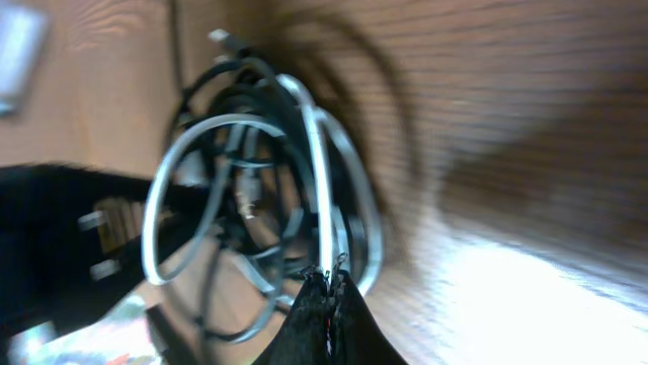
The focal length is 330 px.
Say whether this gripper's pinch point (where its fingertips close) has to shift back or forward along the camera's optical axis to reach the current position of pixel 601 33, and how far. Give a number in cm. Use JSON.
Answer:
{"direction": "back", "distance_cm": 2.2}

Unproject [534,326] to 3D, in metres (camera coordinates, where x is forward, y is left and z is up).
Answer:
(0.098, -0.064, -0.044)

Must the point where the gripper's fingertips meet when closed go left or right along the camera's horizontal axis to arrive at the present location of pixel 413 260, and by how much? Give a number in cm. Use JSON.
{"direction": "right", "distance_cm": 3.6}

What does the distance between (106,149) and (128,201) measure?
1.606ft

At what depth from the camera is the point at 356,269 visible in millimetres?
140

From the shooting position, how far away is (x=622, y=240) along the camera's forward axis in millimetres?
78

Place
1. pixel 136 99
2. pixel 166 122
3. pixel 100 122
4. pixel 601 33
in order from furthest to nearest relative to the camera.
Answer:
1. pixel 100 122
2. pixel 136 99
3. pixel 166 122
4. pixel 601 33

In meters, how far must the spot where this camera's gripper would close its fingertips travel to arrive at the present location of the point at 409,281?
0.050

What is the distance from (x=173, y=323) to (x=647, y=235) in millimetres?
513

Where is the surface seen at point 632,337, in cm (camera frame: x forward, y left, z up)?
(8.1, -7.7, -3.9)

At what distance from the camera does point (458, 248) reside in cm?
11.1

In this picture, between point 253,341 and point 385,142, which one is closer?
point 385,142

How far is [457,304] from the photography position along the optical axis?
0.116 meters

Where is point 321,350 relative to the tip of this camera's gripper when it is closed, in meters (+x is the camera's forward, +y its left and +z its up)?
(-0.034, 0.000, 0.004)

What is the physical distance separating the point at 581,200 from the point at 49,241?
16.8cm

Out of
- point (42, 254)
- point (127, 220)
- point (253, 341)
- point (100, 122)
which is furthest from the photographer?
point (100, 122)

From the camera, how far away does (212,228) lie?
0.185m

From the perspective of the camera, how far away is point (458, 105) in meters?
0.100

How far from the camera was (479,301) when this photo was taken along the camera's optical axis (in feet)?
0.358

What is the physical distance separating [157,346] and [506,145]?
52.2 centimetres

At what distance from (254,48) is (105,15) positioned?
0.322 metres

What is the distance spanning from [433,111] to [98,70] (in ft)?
1.724

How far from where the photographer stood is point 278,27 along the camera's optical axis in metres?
0.155

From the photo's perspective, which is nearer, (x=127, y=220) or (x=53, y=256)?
(x=53, y=256)

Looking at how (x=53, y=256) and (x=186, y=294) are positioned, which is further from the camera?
(x=186, y=294)

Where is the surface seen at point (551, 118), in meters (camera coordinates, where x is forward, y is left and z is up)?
(0.084, -0.059, 0.016)

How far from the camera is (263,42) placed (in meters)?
0.166
